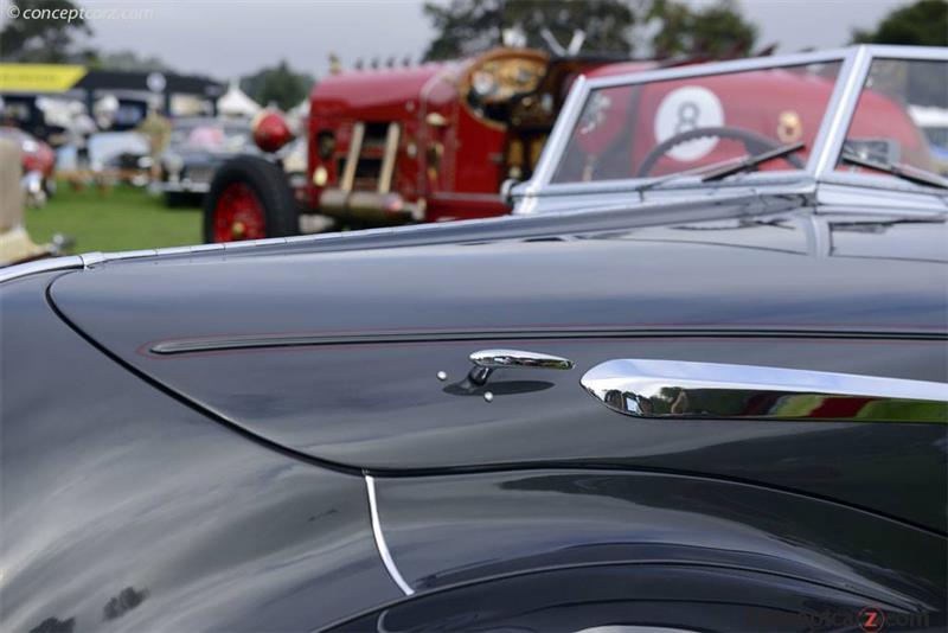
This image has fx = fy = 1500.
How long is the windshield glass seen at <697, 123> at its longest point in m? 0.71 metres
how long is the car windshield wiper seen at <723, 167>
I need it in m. 0.41 metres
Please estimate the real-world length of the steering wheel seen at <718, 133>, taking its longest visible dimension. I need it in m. 0.39 metres
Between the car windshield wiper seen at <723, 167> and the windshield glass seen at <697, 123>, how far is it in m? 0.62 metres
